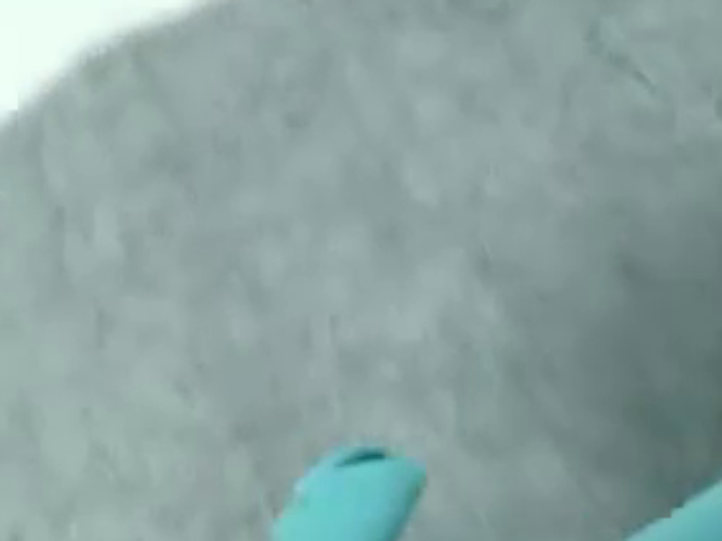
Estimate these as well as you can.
For this photo, is the point at (172, 220) or the point at (506, 429) closer to the camera? Answer: The point at (506, 429)
Camera distance of the point at (126, 44) (inches)? Answer: About 13.4 inches
Tell me the distance between the camera and the point at (108, 200). (Unit: inches) Answer: About 12.6 inches
What is the depth value of the point at (29, 274) (inches)? Answer: About 12.7 inches
Is the separation between the point at (442, 363) and the camera under 20 inches? Answer: Yes
how far apart the point at (126, 44) and the point at (29, 274)
(Unit: inches) Answer: About 2.8 inches
